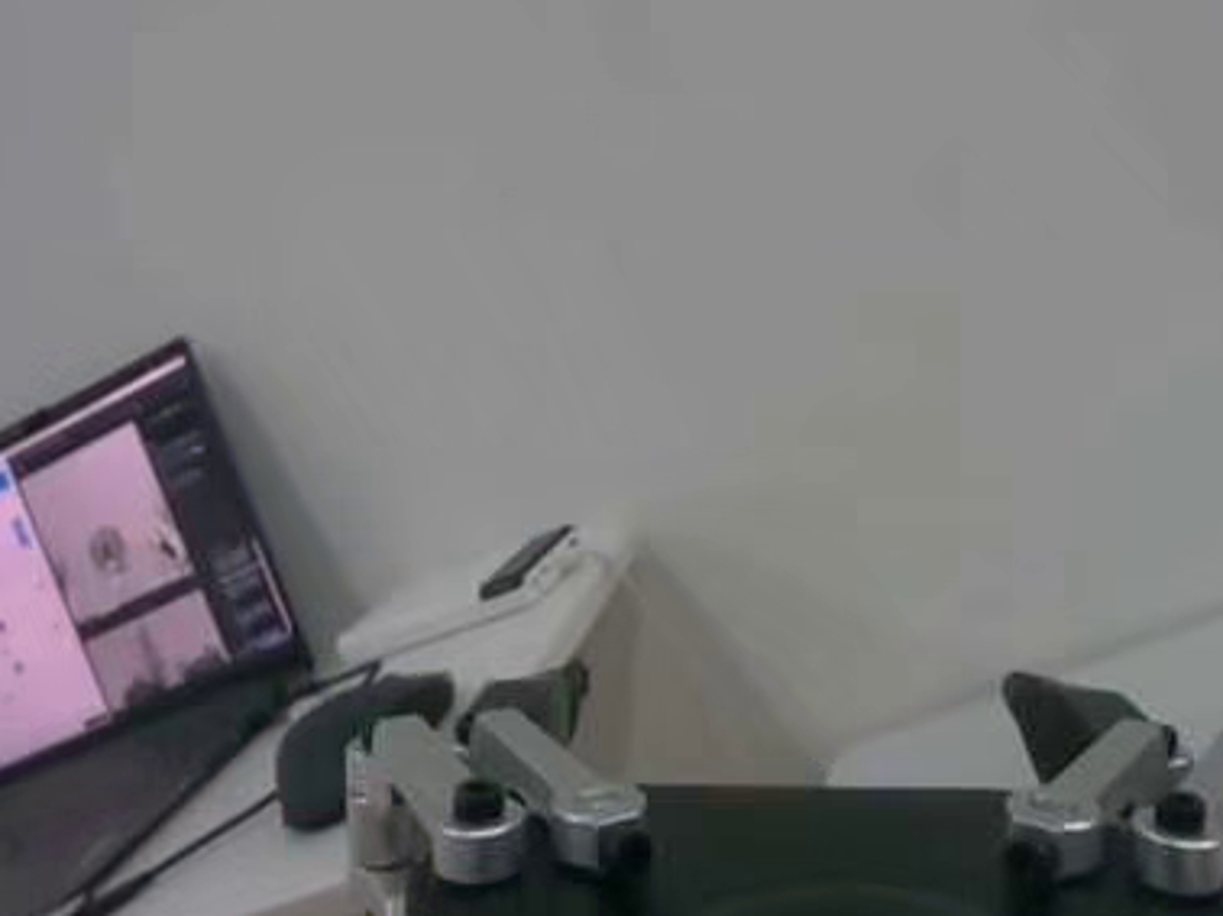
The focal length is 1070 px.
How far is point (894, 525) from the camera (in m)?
0.70
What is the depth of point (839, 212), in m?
0.65
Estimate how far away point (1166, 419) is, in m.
0.65
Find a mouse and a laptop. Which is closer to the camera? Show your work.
Mouse: at (312, 765), depth ≈ 46.9 cm
Laptop: at (66, 571), depth ≈ 77.2 cm
Compare the depths: 46.9 < 77.2
Closer: mouse
